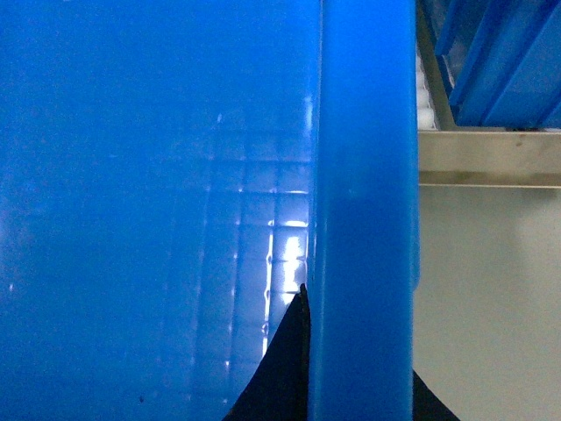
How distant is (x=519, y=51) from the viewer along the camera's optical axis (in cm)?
35.8

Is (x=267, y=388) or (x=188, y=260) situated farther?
(x=188, y=260)

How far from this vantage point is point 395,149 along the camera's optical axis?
0.064 meters

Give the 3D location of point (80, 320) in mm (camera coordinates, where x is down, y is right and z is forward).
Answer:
(63, -126, 214)

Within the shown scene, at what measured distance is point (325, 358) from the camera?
2.42 inches

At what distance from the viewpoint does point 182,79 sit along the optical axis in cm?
23.4

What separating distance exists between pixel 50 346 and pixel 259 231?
0.144 meters

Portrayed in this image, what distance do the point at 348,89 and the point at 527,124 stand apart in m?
0.497

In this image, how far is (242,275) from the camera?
21.0 cm

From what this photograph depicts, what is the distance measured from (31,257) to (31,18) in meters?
0.172

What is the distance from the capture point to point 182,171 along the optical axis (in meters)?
0.226

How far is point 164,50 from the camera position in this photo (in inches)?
9.33

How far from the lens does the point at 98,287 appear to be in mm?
217

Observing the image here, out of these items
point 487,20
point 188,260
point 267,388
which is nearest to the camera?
point 267,388

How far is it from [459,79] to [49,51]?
0.414 metres

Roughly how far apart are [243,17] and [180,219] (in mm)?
141

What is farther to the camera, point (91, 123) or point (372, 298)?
point (91, 123)

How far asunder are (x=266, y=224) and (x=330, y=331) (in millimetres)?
157

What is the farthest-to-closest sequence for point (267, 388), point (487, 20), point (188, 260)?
point (487, 20) → point (188, 260) → point (267, 388)

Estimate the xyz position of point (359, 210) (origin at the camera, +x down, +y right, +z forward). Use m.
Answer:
(-0.001, 0.013, 0.063)

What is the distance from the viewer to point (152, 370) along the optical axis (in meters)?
0.203

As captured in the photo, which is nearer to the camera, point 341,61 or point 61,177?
point 341,61

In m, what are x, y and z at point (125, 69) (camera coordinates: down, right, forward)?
(-0.101, -0.110, 0.238)
